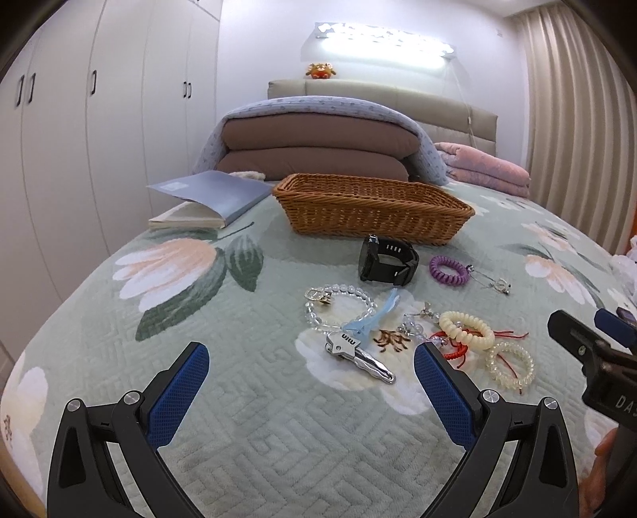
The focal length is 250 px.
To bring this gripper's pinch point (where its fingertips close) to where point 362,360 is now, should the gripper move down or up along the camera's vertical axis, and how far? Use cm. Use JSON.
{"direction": "down", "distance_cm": 2.5}

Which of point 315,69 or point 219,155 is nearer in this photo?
point 219,155

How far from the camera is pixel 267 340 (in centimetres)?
17.7

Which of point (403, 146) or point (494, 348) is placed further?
point (403, 146)

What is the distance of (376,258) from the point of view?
0.227m

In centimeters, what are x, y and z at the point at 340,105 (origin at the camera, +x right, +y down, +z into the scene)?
(8.0, -50.8, 62.1)

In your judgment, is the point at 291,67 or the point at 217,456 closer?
the point at 217,456

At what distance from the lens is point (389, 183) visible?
43.2cm

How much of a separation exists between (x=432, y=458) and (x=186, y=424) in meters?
0.143

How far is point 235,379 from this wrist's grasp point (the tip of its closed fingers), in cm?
6.3

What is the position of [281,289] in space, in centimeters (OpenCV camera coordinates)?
(-3.1, 1.6, 23.3)

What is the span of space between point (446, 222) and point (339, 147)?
0.513m

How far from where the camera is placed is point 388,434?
0.113 metres

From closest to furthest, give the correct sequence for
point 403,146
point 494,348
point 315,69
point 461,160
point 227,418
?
point 227,418 → point 494,348 → point 403,146 → point 461,160 → point 315,69

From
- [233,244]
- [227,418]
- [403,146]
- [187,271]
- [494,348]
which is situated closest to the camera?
[227,418]

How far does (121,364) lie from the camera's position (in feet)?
0.454

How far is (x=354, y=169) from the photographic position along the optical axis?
0.693 metres

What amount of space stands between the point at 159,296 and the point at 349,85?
1852mm

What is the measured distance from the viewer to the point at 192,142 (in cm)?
144.3

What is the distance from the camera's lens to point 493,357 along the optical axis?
0.485 feet

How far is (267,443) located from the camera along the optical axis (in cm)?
10.9

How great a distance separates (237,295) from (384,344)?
0.139 metres

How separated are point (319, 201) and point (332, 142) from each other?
497 millimetres

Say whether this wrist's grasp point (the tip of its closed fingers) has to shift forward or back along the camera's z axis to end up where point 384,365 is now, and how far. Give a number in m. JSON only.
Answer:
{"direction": "forward", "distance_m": 0.027}

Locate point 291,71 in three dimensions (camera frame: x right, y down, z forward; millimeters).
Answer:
(-179, -1607, 1466)

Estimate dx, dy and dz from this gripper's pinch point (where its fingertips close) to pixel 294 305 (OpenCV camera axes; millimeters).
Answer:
(-16, -7, 81)

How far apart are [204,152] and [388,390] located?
83.1cm
